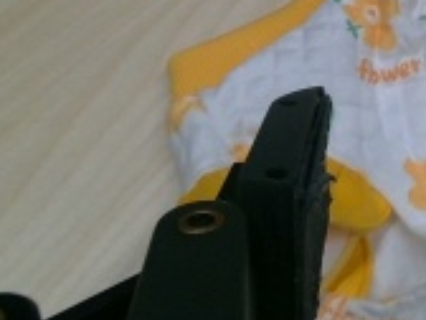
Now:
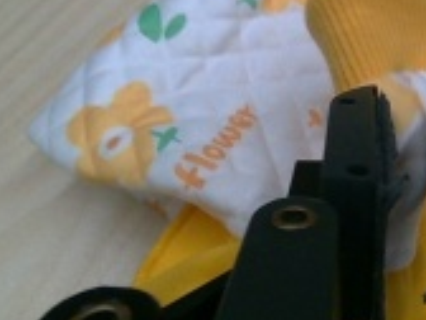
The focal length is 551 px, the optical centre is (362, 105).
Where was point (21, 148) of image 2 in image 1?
hidden
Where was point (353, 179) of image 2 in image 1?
on the gripper
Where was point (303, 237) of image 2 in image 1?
on the gripper
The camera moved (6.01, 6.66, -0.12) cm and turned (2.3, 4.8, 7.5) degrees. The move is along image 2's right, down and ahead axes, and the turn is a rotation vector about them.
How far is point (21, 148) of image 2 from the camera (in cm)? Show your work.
Same point in image 1: hidden, so can't triangulate
Depth: about 17.5 cm
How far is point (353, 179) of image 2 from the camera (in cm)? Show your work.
Same point in image 1: it moves with the camera, so can't triangulate
Depth: about 7.7 cm
